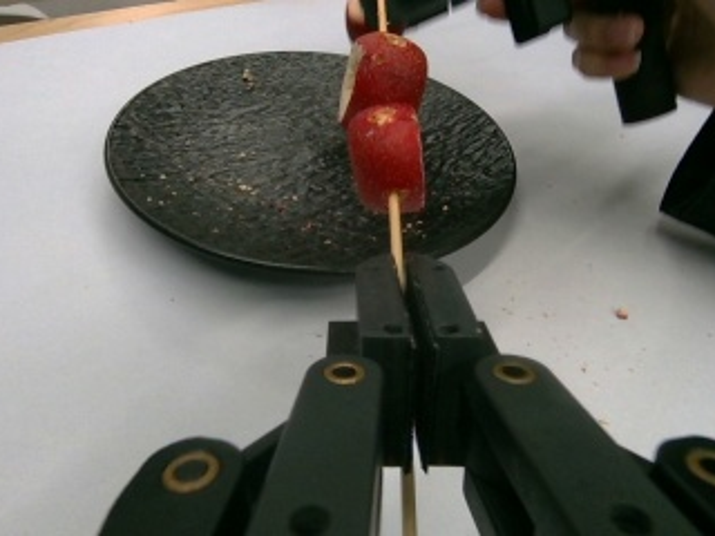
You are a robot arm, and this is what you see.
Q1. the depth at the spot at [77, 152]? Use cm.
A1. About 26.2 cm from the camera.

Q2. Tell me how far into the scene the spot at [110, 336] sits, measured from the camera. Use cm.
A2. Around 18.1 cm.

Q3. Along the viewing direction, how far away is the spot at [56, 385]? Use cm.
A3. I'd estimate 16.6 cm.

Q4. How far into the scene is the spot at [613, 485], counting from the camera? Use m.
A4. 0.049 m or so.

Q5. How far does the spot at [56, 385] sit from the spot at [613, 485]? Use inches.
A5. Somewhere around 6.9 in.

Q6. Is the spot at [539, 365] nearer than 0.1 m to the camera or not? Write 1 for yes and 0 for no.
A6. 1

